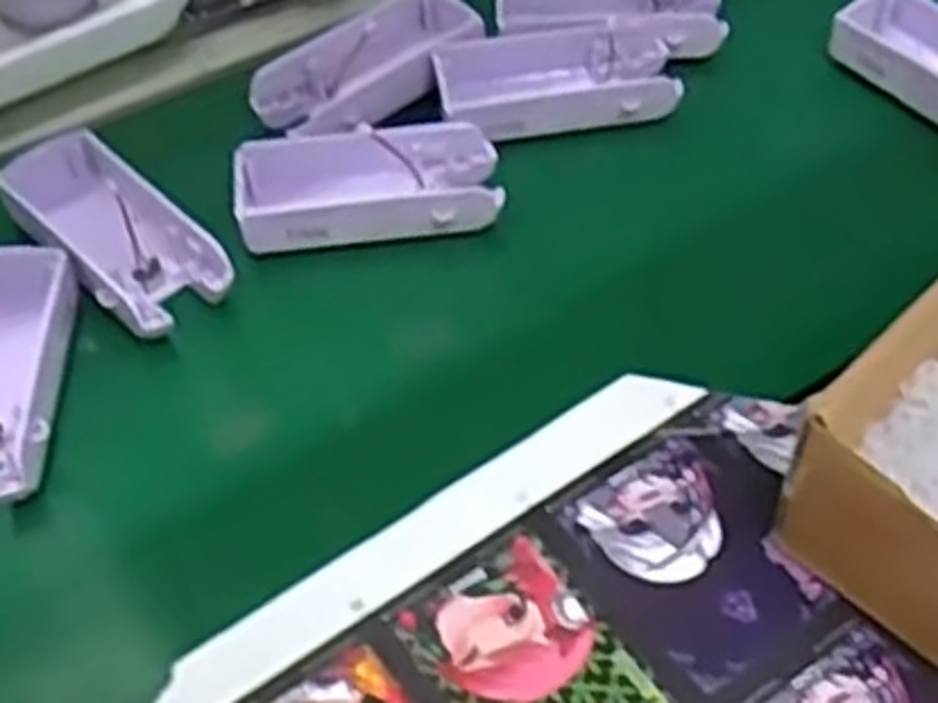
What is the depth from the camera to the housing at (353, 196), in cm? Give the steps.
Opposite edges: (233, 200), (494, 171)
Actual size across the view ≈ 11.3 cm
Size in pixels = sqrt((494 - 233)^2 + (200 - 171)^2) = 263 px
Focal length ≈ 1290 px
Distance from the camera = focal length * actual size / size in pixels = 1290 * 11.3 / 263 = 55.4 cm
